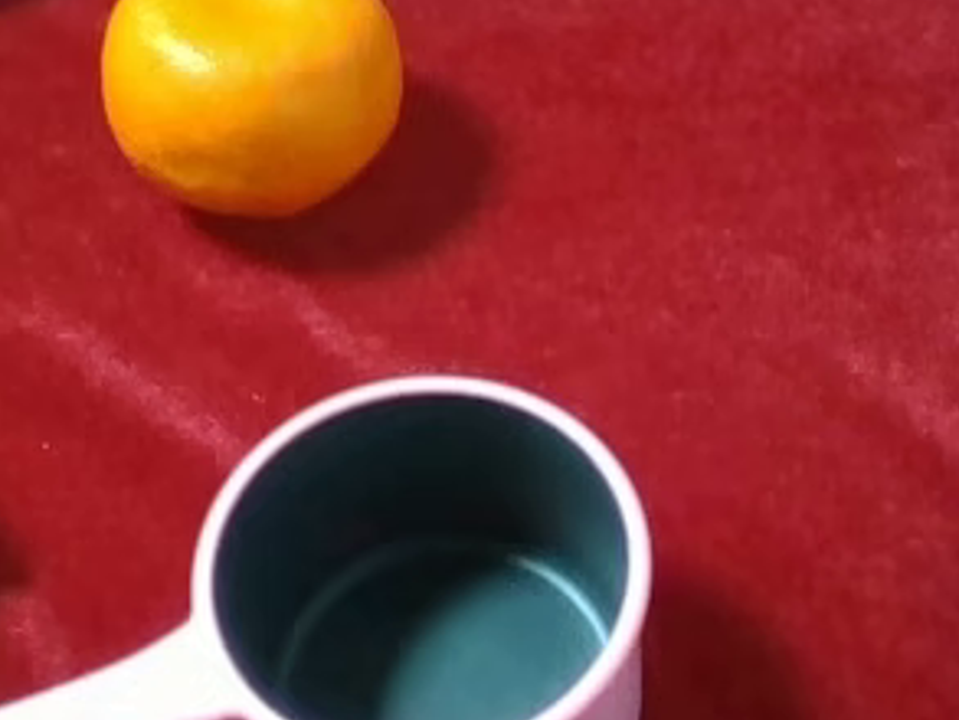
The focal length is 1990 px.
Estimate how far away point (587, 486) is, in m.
0.391
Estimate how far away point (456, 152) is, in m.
0.516
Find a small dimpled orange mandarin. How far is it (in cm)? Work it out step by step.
Position in the image: (250, 50)
Edge pixels: (103, 75), (400, 75)
Span in the image = 400 − 103 = 297 px
Real span ≈ 7.2 cm
Depth = focal length × real span / span in the image = 1990 × 7.2 / 297 = 48.2 cm
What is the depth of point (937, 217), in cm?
48.5
